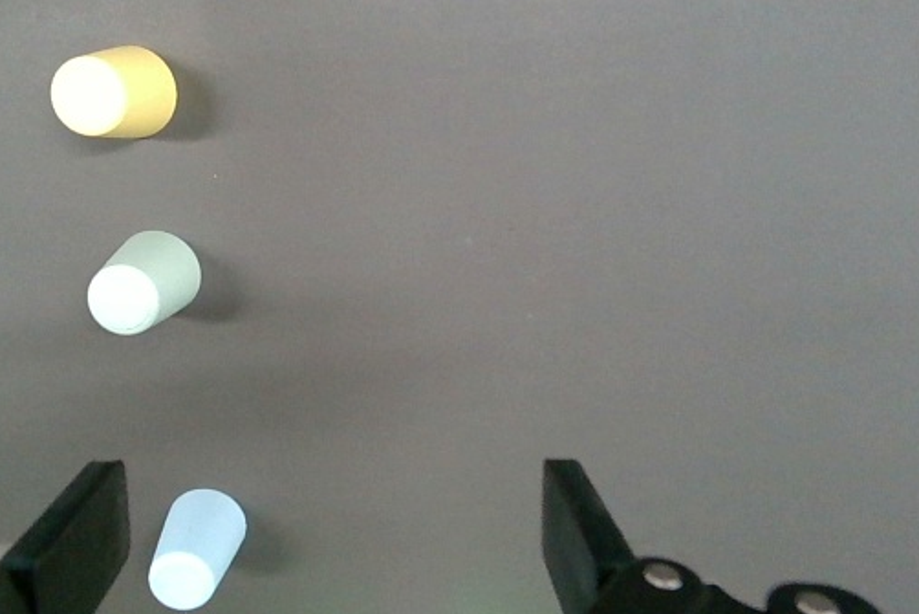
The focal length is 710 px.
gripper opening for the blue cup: 2.6 inches
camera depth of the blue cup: 23.7 inches
